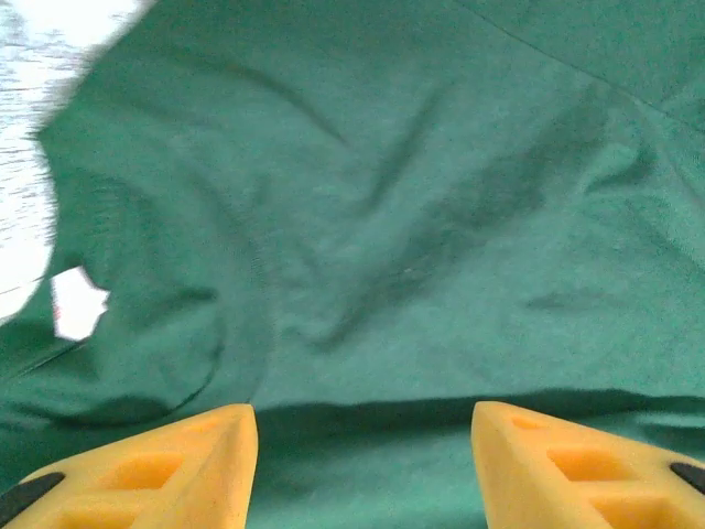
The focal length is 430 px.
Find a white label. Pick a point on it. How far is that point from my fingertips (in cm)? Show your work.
Where the fingertips would meet: pixel (364, 422), depth ≈ 9.4 cm
White label: pixel (77, 303), depth ≈ 20.5 cm
Forward = object depth - fingertip depth = 20.5 - 9.4 = 11.1 cm
Right of the fingertips ≈ -13.6 cm
Down from the fingertips ≈ -1.6 cm
Total distance = √(forward² + right² + down²) = √(11.1² + (-13.6)² + (-1.6)²) = 17.6 cm
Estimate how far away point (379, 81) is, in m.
0.197
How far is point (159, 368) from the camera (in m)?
0.214
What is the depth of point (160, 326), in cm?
21.0
